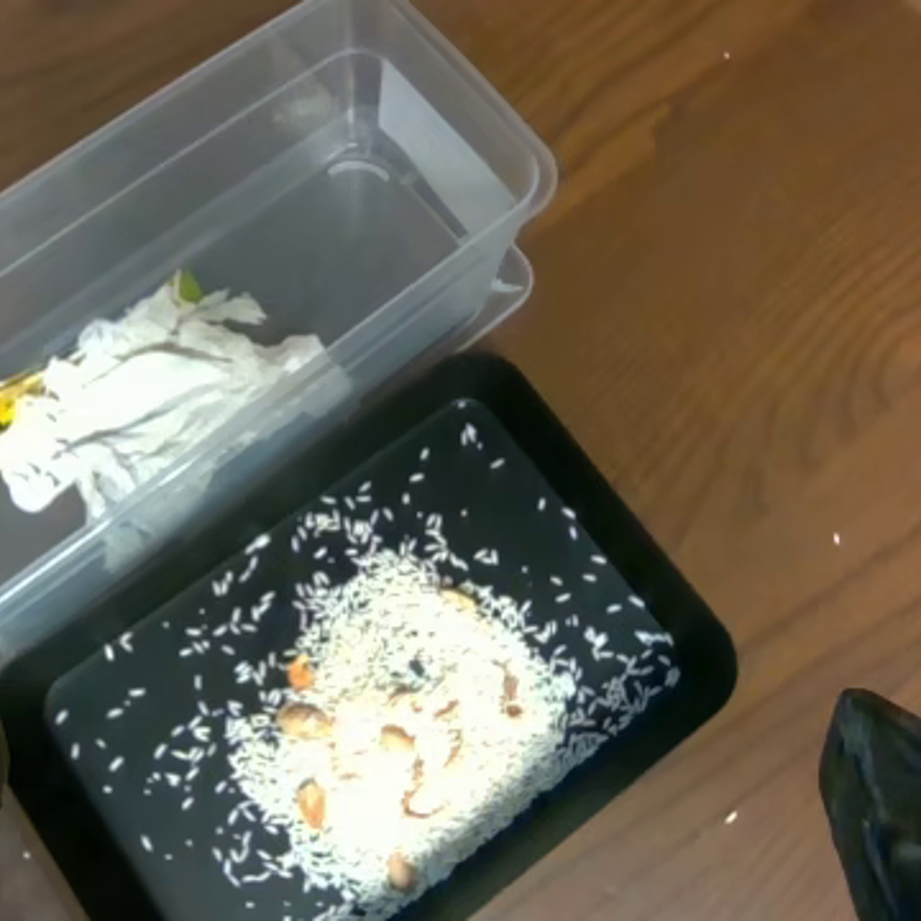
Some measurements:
Prompt: Is the arm lined up on the black tray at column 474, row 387, give or take 0.03 m? Yes or no?
Response: No

Prompt: From the fingertips, how far forward (along the gripper axis) is the black tray, in m?
Response: 0.313 m

